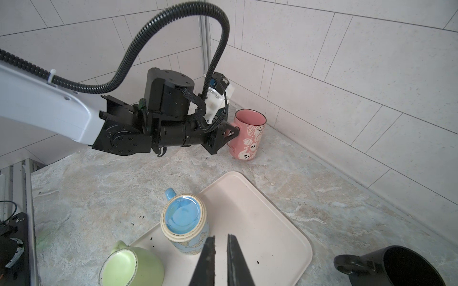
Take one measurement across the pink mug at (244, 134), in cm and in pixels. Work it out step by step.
Actual size ≈ 14.3 cm
Endpoints: (236, 158), (253, 110)
Apparent size = sqrt((253 - 236)^2 + (158 - 110)^2) = 51 px
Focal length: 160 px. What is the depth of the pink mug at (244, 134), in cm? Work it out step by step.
Distance from the camera = focal length * actual size / apparent size = 160 * 14.3 / 51 = 44.9 cm
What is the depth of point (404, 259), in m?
0.272
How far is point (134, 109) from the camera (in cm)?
26.3
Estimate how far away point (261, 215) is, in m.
0.402
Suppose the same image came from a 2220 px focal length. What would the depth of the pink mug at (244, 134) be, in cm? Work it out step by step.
Distance from the camera = focal length * actual size / apparent size = 2220 * 14.3 / 51 = 622.5 cm
